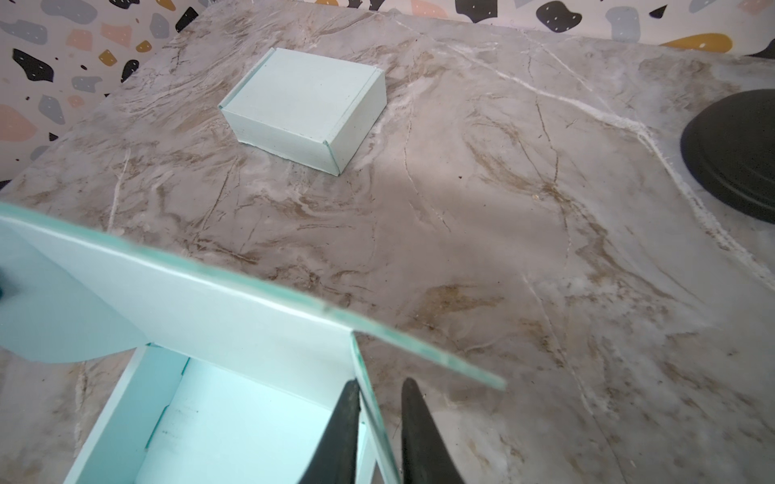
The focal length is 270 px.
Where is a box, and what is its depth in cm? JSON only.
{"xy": [305, 106], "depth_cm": 27.1}
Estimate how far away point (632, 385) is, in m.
0.17
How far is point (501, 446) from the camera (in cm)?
16.5
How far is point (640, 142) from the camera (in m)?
0.23
